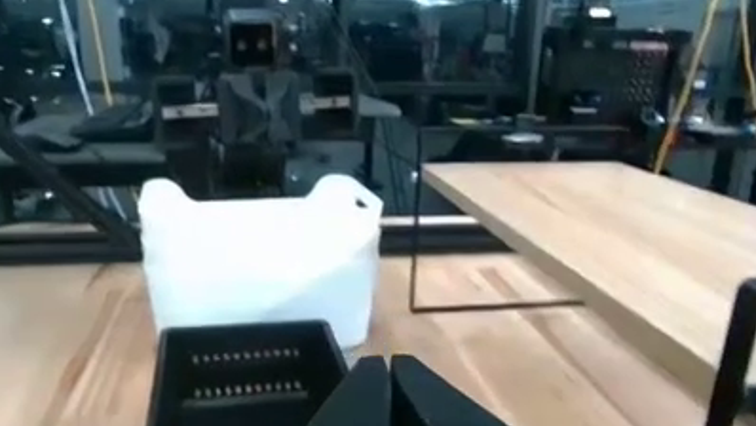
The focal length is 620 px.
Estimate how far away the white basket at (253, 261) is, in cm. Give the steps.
True size ≈ 19.4 cm
Opposite edges: (143, 261), (377, 261)
Apparent size = 377 − 143 = 234 px
Distance = focal length × true size / apparent size = 620 × 19.4 / 234 = 51.4 cm
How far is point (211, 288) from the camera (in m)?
0.493
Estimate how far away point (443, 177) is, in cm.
52.6
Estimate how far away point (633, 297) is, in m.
0.270
